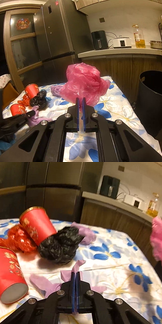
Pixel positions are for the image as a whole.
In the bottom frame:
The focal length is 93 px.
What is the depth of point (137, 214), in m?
0.61
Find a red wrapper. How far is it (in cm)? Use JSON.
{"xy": [17, 240], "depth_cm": 17.2}
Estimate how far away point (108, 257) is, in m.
0.24
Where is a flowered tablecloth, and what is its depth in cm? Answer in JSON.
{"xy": [114, 252], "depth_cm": 27.3}
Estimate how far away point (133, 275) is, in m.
0.20
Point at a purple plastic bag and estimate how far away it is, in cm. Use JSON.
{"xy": [46, 284], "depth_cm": 14.3}
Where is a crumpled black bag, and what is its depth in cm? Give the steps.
Pixel: (60, 246)
Opposite edges: (53, 234), (72, 259)
Size in pixels = sqrt((72 - 53)^2 + (259 - 234)^2) = 31 px
True size: about 6.2 cm
Depth = focal length * true size / size in pixels = 93 * 6.2 / 31 = 18.6 cm
